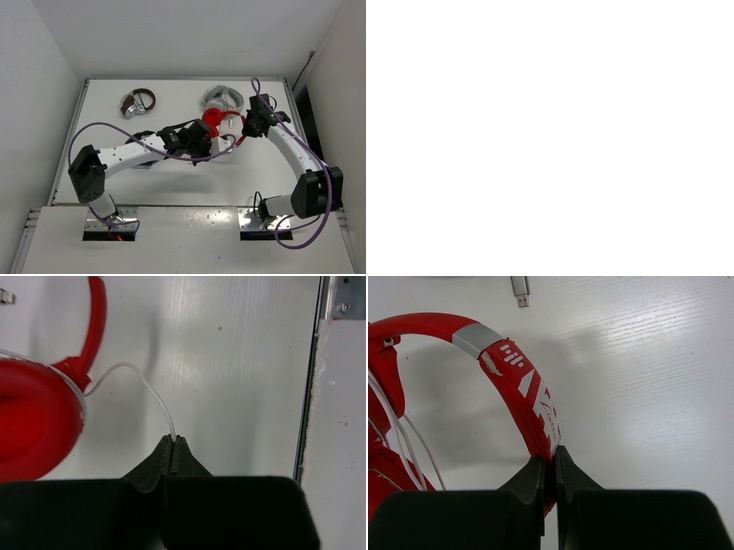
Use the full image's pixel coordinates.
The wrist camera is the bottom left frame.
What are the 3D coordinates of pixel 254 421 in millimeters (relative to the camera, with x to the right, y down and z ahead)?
(89, 10, 286)

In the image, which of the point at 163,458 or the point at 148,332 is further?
the point at 148,332

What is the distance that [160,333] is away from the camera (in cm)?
28.2

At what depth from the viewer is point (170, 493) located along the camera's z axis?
1.38 inches

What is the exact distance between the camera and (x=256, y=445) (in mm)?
289

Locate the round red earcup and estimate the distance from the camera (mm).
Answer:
[34,424], 141 mm

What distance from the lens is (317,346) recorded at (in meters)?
0.266

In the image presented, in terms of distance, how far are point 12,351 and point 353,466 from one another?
1.535ft

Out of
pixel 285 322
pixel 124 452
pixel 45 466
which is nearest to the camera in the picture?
pixel 45 466

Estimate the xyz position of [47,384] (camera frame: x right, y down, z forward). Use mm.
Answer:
(-82, -17, 133)

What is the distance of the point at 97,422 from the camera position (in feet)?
0.990

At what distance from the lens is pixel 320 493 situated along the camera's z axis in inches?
11.22

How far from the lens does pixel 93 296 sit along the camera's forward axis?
0.481ft

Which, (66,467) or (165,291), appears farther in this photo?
(66,467)

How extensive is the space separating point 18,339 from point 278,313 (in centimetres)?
33.9

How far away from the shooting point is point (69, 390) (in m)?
0.140

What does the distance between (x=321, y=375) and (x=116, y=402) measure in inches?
10.18

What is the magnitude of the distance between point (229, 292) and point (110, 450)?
10.00 inches
